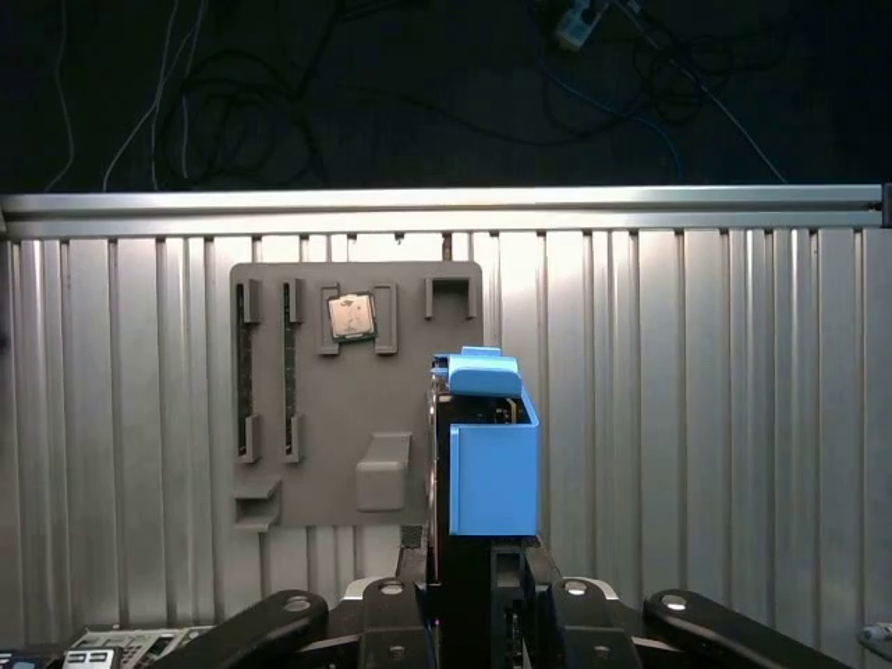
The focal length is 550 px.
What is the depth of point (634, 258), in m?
0.473
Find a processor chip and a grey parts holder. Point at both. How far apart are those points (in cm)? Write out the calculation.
Processor chip: at (351, 312), depth ~ 44.4 cm
Grey parts holder: at (332, 442), depth ~ 45.7 cm
Gap across the image ~ 10.8 cm
Depth gap = 45.7 - 44.4 = 1.3 cm
Total distance = sqrt(gap across the image**2 + depth gap**2) = sqrt(10.8**2 + 1.3**2) = 10.9 cm
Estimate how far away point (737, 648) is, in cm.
9.3
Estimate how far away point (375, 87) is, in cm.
129.3
